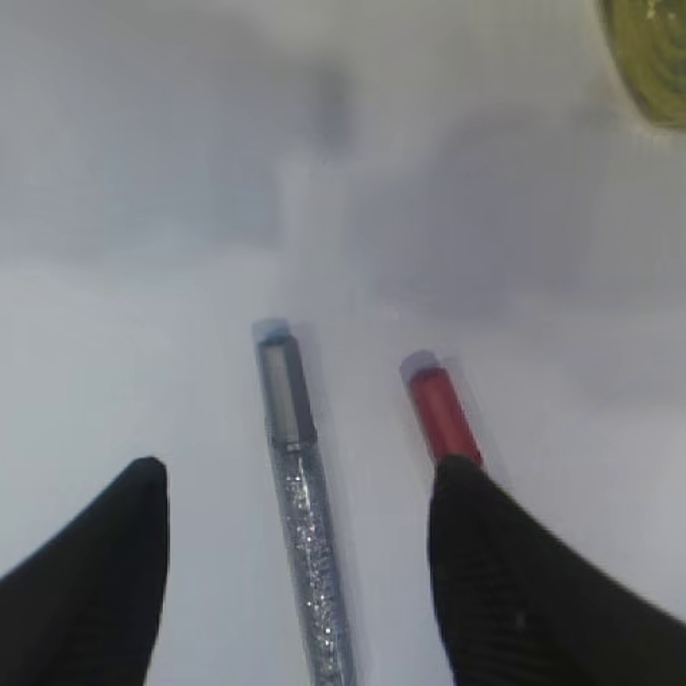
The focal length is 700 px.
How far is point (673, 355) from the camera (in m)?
0.233
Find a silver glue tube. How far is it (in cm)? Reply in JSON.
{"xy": [305, 515], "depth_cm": 22.0}
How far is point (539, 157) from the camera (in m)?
0.215
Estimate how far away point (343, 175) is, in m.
0.207
